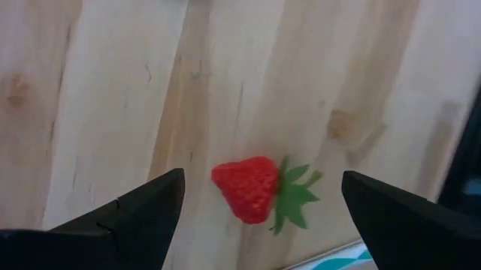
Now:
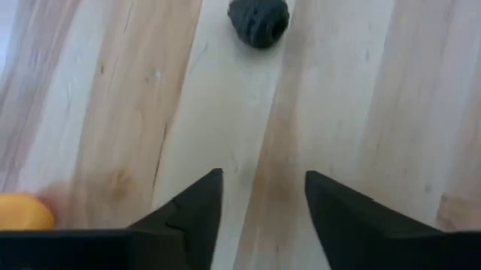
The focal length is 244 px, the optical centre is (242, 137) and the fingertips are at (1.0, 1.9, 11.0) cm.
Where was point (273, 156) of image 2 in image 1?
[187, 63]
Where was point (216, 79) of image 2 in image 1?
out of view
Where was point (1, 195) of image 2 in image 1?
out of view
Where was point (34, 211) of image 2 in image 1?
out of view
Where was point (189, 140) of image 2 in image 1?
[96, 46]
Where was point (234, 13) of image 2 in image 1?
out of view
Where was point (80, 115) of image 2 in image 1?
out of view
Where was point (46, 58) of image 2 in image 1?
out of view
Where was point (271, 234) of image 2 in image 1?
[186, 138]
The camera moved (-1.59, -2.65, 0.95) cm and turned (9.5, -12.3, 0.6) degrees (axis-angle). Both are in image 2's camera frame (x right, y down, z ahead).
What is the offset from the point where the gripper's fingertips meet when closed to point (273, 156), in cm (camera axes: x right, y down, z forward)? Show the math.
Match in image 1: (187, 63)
Lens distortion: small
Without the rotation = (187, 63) rotated by (-9.5, 12.3, -0.6) degrees = (241, 107)
Parallax in y = 107 - 156 = -49 px
Pixels from centre = 107 - 137 = -30 px
Depth = (focal length * move down - pixels from centre * move ahead) / parallax = (244 * (-2.65) - (-30) * 0.95) / (-49) = (-646.6 - (-28.5)) / (-49) = -618.1 / (-49) = 12.6 cm
Right of the camera = (x - centre x) * depth / focal length = (273 - 242) * 12.6 / 244 = 1.6 cm
Down from the camera = (y - centre y) * depth / focal length = (156 - 137) * 12.6 / 244 = 1.0 cm
From the fingertips = (right, down, depth) - fingertips = (1.6, 1.0, 12.6) - (1.0, 1.9, 11.0) = (0.6, -0.9, 1.6) cm
Would closing now pinch that exact spot? no
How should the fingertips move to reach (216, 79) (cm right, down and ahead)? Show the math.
Match in image 1: out of view, so can't triangulate
Depth ~ 11.8 cm
Right of the camera = (x - centre x) * depth / focal length = (216 - 242) * 11.8 / 244 = -1.3 cm
Down from the camera = (y - centre y) * depth / focal length = (79 - 137) * 11.8 / 244 = -2.8 cm
From the fingertips = (right, down, depth) - fingertips = (-1.3, -2.8, 11.8) - (1.0, 1.9, 11.0) = (-2.3, -4.7, 0.8) cm
Would closing now pinch that exact spot? no
